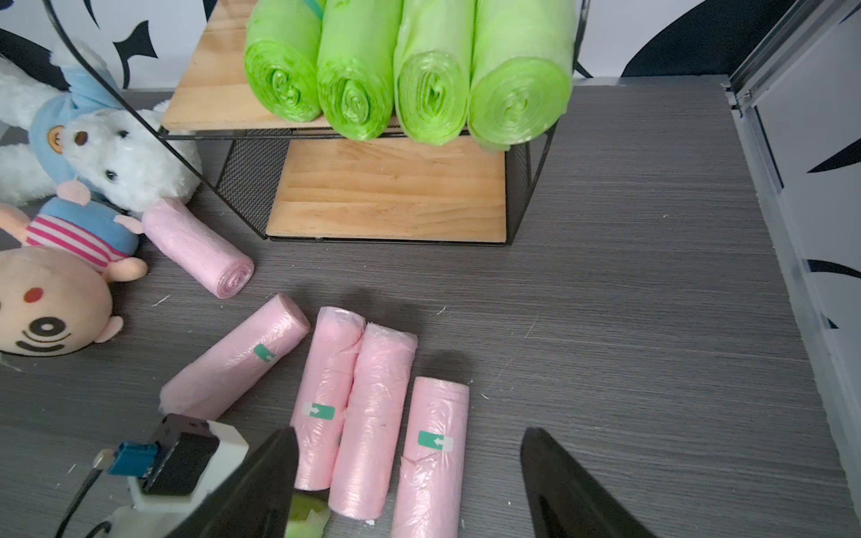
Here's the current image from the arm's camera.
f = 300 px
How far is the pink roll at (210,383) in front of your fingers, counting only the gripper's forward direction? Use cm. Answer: 14.1 cm
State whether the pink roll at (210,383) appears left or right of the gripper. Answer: left
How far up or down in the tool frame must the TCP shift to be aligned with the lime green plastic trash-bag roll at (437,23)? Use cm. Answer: up 12.2 cm
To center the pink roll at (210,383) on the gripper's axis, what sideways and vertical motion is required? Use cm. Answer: left 18.8 cm, down 12.2 cm
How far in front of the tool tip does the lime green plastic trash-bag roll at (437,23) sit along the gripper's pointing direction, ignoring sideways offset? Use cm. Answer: 11.5 cm
